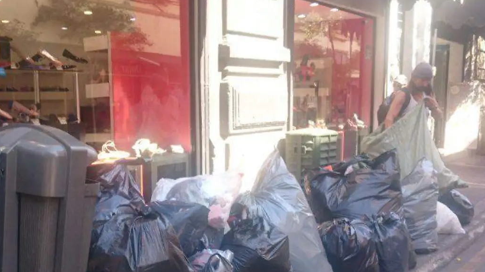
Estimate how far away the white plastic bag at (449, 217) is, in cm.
628.9
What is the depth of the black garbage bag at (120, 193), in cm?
282.2
